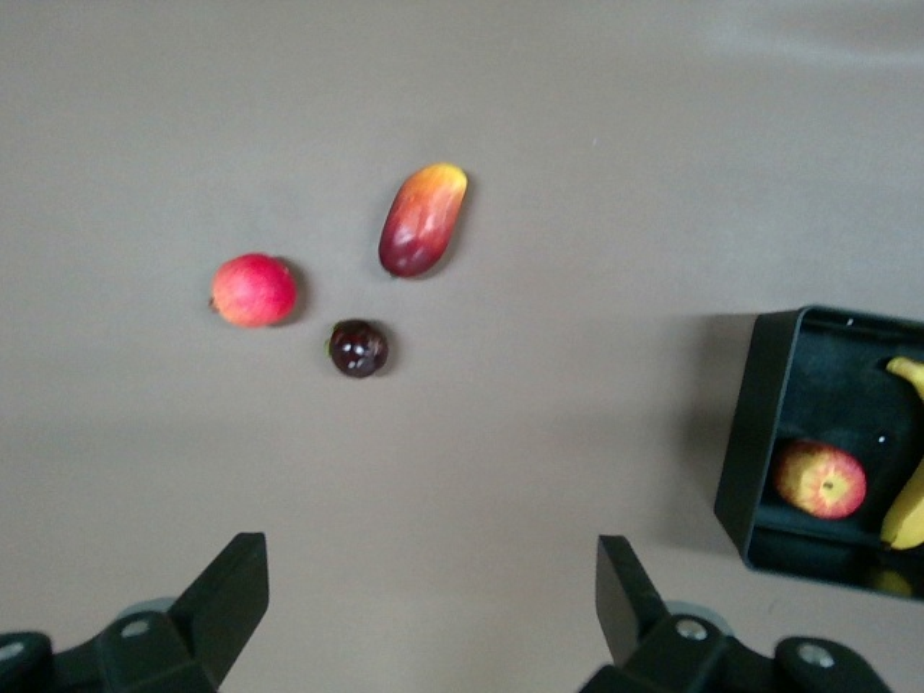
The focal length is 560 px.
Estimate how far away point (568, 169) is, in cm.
56.9
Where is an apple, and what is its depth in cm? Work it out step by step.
Pixel: (820, 480)
Endpoints: (804, 511), (836, 448)
Span in pixels = sqrt((836 - 804)^2 + (511 - 448)^2) = 71 px
Actual span: about 6.6 cm
Distance from the camera = focal length * actual span / span in pixels = 560 * 6.6 / 71 = 52.1 cm
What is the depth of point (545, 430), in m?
0.598
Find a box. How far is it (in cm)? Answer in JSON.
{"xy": [751, 432], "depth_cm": 52.8}
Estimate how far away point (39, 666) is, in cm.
9.6
